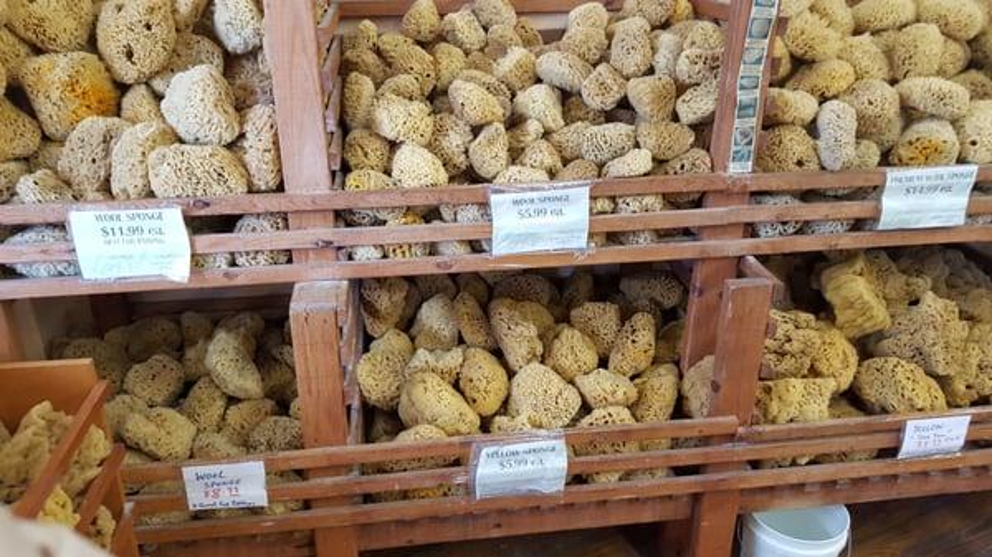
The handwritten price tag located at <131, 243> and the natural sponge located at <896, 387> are 3.6 ft apart.
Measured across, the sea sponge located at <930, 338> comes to 0.5 ft.
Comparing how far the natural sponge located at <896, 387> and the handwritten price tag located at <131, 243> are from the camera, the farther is the natural sponge.
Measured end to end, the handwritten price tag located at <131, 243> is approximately 0.5 ft.
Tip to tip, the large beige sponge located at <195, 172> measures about 0.4 ft.
